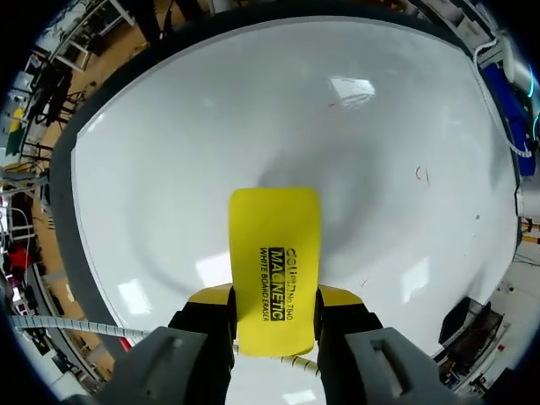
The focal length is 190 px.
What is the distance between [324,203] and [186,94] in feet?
0.570

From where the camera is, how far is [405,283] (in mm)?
145

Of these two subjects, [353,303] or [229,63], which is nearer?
[353,303]

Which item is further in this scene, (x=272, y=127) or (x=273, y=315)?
(x=272, y=127)

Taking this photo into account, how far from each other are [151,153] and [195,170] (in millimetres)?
59

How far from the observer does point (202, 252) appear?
15.4cm

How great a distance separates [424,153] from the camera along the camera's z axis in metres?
0.142

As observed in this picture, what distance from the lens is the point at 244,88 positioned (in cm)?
15.1

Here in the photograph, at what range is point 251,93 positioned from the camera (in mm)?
151

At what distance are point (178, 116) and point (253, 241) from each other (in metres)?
0.148

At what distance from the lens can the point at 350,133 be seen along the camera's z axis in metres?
0.146

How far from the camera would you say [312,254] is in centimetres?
9.5

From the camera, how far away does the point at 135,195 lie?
15.8 centimetres

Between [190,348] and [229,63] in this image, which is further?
[229,63]

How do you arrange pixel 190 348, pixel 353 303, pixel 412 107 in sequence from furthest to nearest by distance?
pixel 412 107 > pixel 353 303 > pixel 190 348

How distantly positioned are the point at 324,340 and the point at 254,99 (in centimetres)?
18.3

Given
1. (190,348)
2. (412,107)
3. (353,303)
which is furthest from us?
(412,107)

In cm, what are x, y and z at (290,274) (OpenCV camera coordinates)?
(1.1, 3.9, 9.5)

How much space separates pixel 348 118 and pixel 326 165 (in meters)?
0.052

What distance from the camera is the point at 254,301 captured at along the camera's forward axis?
94mm

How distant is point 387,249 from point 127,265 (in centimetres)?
27.9

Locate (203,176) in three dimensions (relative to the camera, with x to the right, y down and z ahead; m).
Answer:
(-0.058, -0.023, 0.154)

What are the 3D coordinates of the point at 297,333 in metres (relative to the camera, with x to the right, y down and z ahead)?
(0.016, 0.080, 0.093)
